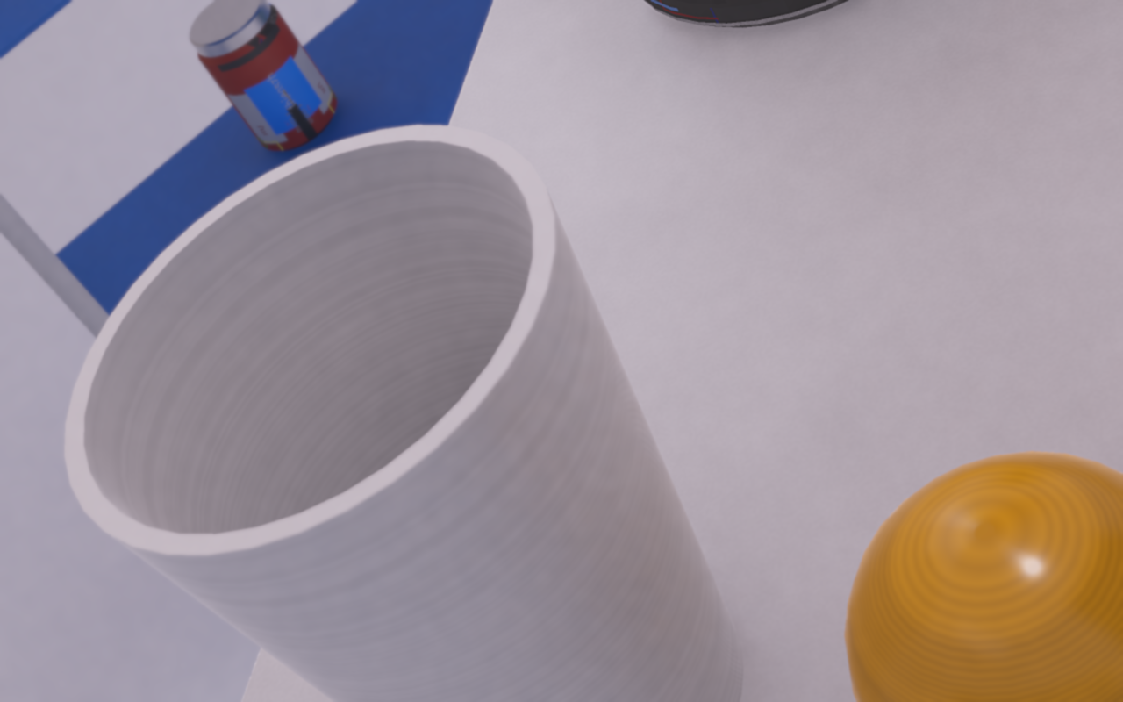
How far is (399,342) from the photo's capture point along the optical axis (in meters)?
0.28

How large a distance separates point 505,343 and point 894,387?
0.384ft

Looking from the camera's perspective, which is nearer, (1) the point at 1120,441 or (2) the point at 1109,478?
(2) the point at 1109,478

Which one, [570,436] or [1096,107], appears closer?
[570,436]

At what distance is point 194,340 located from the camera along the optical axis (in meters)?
0.27

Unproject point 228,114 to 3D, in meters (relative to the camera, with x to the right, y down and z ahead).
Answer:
(-0.309, -0.219, 1.725)

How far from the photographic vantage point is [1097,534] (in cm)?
22.6

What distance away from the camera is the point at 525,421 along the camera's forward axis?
224 mm

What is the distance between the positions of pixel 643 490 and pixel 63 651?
1.64 metres

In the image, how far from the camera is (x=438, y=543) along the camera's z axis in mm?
223

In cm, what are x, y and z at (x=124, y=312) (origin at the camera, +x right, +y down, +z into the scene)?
(-6.1, -0.5, 26.1)

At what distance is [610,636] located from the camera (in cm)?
25.3

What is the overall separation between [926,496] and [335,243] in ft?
0.31

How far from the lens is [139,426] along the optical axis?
0.26 meters

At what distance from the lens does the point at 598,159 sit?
39.7cm

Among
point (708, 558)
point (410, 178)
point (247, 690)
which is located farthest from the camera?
point (247, 690)

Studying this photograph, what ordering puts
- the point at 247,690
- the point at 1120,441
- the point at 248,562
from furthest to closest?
1. the point at 247,690
2. the point at 1120,441
3. the point at 248,562

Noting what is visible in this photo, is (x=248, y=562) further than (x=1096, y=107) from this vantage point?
No

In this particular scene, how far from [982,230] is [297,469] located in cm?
13.3

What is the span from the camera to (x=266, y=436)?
0.28 m

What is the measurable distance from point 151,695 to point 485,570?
1544 mm

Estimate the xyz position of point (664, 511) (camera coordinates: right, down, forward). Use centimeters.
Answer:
(1.4, 2.3, 26.1)
